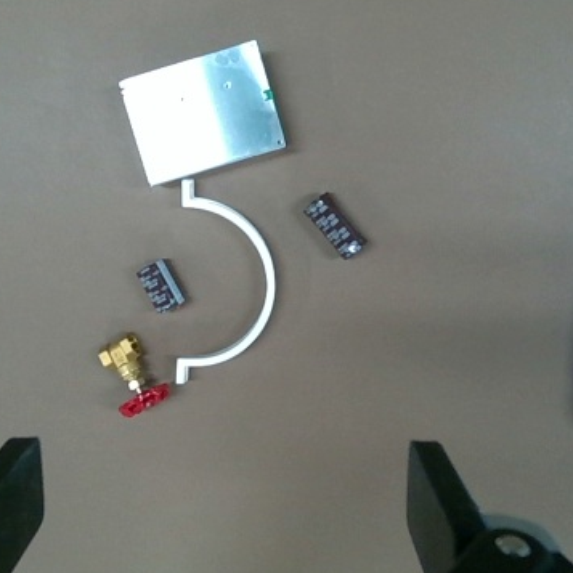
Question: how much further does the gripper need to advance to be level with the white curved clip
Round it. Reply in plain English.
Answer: Around 42 cm to go.

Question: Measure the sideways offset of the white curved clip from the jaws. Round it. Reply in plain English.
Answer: 6 cm to the left or so.

